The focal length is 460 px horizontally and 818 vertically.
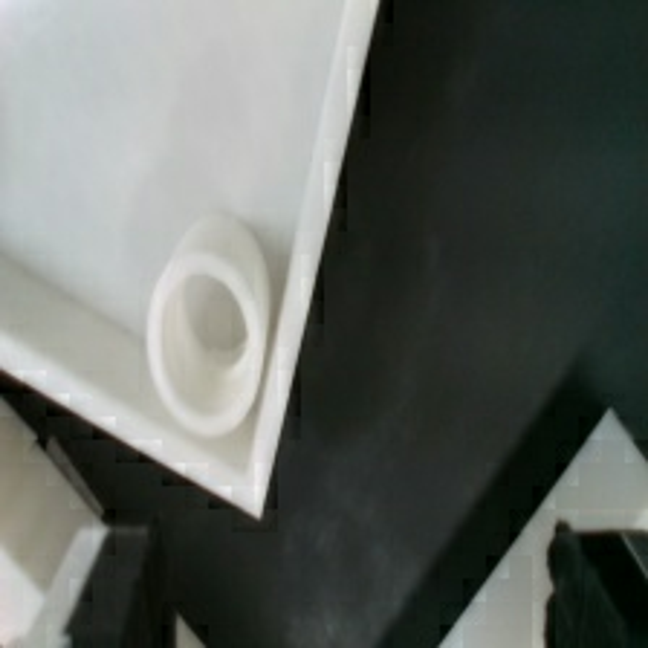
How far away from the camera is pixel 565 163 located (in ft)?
0.493

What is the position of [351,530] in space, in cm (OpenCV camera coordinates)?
(0.9, 4.6, 17.6)

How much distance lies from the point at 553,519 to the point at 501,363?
0.038m

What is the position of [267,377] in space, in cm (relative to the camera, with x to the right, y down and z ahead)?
(-1.8, 1.0, 13.3)

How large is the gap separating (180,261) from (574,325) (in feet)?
0.435

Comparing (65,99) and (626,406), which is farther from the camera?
(626,406)

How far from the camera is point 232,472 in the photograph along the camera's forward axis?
0.445 ft

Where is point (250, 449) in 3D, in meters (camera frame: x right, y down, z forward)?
(-0.024, 0.022, 0.139)

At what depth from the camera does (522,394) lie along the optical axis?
0.546ft

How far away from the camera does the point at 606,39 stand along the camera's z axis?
143 mm

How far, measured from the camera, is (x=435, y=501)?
17.5 centimetres

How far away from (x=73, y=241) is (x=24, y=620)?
0.234ft

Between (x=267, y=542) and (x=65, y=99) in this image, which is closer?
(x=65, y=99)

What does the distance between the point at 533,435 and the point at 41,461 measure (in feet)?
0.584

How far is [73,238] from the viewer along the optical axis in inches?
5.88

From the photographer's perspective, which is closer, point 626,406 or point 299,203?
point 299,203

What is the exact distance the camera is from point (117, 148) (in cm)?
14.4

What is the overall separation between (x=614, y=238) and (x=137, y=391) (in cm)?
15.9

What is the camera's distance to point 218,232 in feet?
0.449

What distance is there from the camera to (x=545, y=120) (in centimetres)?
14.7

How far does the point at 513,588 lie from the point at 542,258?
6.7 centimetres
